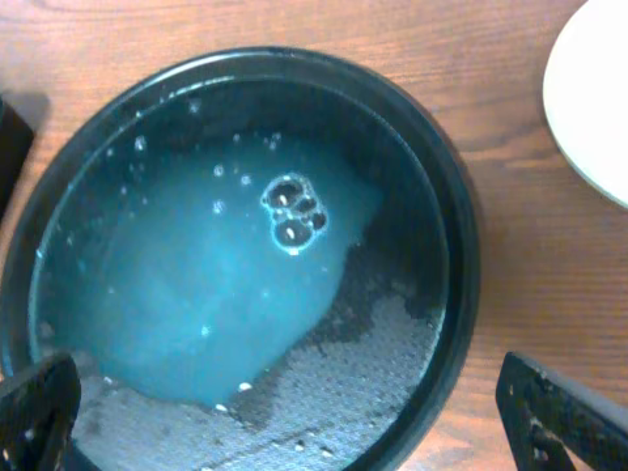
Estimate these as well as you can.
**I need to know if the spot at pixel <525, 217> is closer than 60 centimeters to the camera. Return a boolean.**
true

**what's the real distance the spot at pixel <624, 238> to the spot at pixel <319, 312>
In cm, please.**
19.3

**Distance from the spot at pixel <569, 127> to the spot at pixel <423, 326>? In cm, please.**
16.2

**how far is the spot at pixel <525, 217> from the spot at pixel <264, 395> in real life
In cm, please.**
20.7

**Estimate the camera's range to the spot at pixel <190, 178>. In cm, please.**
34.1

